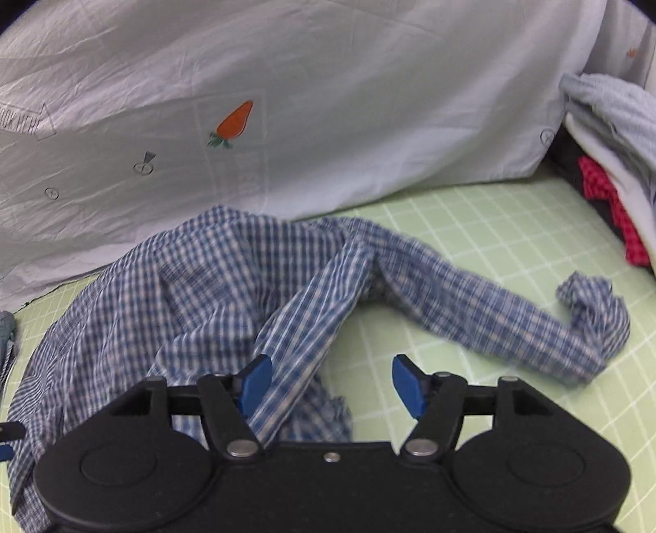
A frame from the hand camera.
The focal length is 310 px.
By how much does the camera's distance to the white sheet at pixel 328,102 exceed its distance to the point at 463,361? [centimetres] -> 7.7
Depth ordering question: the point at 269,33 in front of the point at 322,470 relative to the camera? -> No
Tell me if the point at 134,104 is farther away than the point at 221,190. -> No
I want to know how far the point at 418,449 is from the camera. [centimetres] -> 5.6
